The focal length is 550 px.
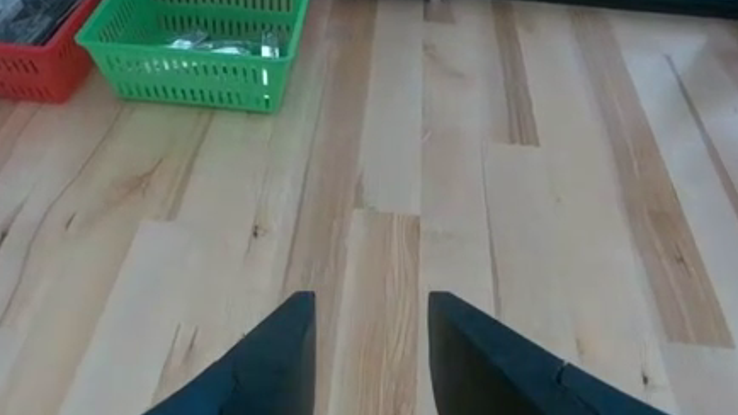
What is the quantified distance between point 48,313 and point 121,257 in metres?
0.050

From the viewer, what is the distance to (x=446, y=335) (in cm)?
9.3

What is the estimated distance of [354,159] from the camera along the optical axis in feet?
1.283

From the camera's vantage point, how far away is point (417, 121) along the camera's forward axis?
1.388 ft

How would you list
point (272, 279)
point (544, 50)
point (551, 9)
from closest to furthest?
1. point (272, 279)
2. point (544, 50)
3. point (551, 9)

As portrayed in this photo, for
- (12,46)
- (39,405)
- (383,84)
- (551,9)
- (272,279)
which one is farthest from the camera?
(551,9)

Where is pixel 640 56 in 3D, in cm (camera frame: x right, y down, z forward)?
(24.0, -13.3, 50.5)

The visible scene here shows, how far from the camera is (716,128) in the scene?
0.445 meters

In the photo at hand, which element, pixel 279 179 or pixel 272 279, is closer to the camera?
pixel 272 279

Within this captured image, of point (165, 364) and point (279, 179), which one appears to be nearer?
point (165, 364)

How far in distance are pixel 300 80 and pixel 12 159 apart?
0.719ft

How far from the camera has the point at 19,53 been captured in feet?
1.188

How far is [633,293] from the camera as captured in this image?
33.6cm

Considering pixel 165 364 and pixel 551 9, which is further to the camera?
pixel 551 9

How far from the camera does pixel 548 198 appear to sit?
15.05 inches

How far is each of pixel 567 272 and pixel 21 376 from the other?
31.1 centimetres

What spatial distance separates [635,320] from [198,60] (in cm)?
31.9

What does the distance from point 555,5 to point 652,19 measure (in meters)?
0.092

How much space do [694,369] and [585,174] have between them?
0.483 feet

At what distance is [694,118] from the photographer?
453mm

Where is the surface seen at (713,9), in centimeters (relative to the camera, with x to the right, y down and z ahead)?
(33.2, -19.2, 55.5)

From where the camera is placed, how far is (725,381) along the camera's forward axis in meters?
0.303

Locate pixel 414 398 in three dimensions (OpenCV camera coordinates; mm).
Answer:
(22, 97, 281)
